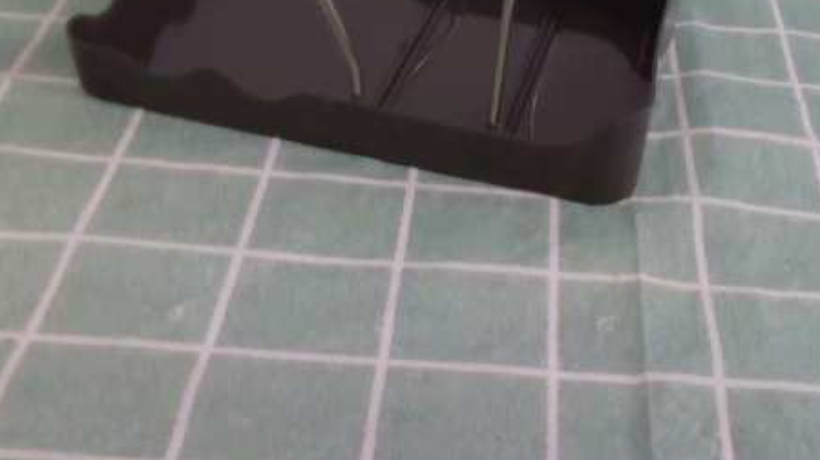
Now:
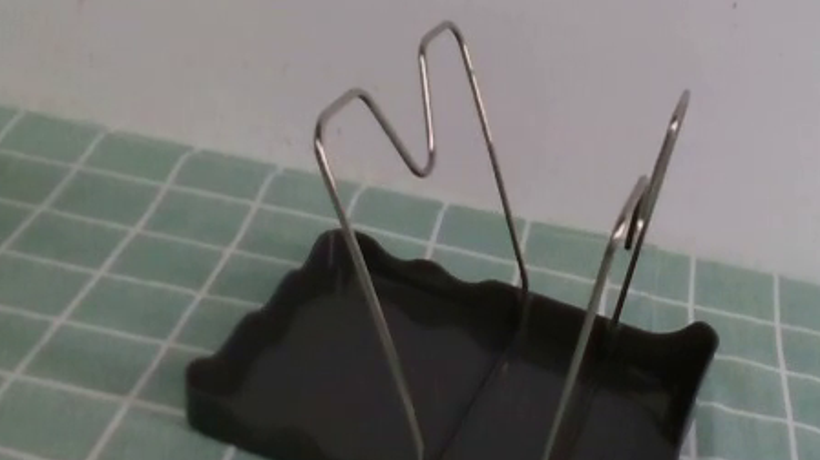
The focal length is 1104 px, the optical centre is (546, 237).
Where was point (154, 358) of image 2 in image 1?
[36, 33]
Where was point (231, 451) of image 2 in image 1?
[139, 114]
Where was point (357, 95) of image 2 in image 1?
out of view
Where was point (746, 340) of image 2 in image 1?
out of view
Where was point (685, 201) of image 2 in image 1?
out of view
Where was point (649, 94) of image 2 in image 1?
out of view
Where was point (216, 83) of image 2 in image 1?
out of view
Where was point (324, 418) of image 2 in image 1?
[245, 74]
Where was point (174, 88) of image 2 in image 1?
out of view
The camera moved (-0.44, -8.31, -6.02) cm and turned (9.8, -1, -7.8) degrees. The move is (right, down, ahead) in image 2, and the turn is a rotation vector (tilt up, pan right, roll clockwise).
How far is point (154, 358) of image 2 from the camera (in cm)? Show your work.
Match in image 1: (36, 33)
Lens distortion: small
With the camera's turn undone = (36, 33) rotated by (-9.8, 1, 7.8) degrees = (89, 161)
Shift in y = 161 − 358 = -197 px
Pixels from centre = 161 − 237 = -76 px
Depth = (focal length × move down − pixels from centre × move ahead) / shift = (1104 × (-8.31) − (-76) × (-6.02)) / (-197) = (-9174.24 − 457.52) / (-197) = -9631.76 / (-197) = 48.9 cm
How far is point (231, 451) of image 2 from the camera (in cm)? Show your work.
Match in image 1: (139, 114)
Lens distortion: small
With the camera's turn undone = (139, 114) rotated by (-9.8, 1, 7.8) degrees = (171, 251)
Shift in y = 251 − 451 = -200 px
Pixels from centre = 251 − 237 = 14 px
Depth = (focal length × move down − pixels from centre × move ahead) / shift = (1104 × (-8.31) − 14 × (-6.02)) / (-200) = (-9174.24 − (-84.28)) / (-200) = -9089.96 / (-200) = 45.4 cm
